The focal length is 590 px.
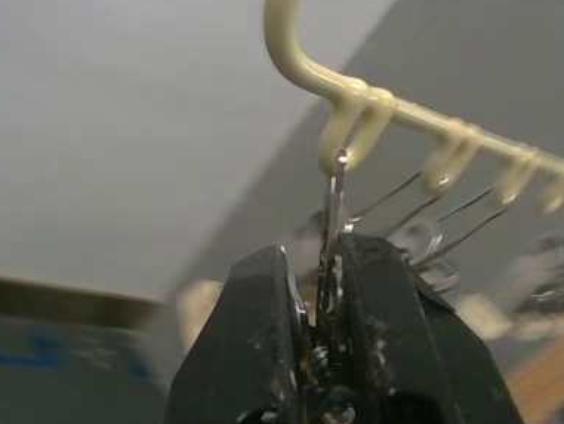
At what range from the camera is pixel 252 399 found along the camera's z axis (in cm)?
6.4

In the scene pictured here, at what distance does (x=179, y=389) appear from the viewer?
6.9cm

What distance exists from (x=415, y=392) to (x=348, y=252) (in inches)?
1.22

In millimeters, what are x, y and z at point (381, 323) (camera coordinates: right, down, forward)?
(12, 14, 72)

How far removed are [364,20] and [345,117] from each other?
36.72 inches

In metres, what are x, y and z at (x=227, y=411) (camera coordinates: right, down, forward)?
(-0.006, 0.022, 0.064)

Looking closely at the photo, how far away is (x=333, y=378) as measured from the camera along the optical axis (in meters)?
0.09

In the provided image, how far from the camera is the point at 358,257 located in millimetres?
88

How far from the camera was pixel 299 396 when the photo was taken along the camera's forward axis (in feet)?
0.23

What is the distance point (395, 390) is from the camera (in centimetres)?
6.4

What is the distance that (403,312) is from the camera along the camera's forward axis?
0.07 meters

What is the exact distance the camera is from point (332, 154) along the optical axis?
0.11m

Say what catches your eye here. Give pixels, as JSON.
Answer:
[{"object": "metal clip", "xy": [330, 208]}]
